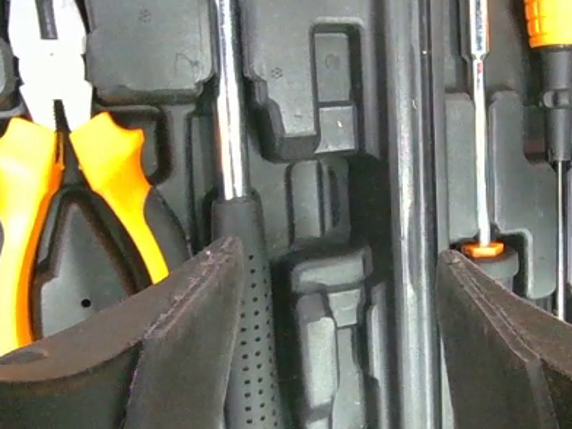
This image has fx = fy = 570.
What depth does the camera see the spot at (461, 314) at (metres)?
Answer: It's about 0.108 metres away.
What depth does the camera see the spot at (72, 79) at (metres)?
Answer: It's about 0.154 metres away.
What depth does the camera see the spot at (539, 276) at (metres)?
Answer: It's about 0.211 metres away.
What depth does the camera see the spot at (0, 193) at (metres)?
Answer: It's about 0.152 metres away.
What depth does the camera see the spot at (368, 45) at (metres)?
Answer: It's about 0.173 metres away.
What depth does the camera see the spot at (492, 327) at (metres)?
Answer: It's about 0.090 metres away.
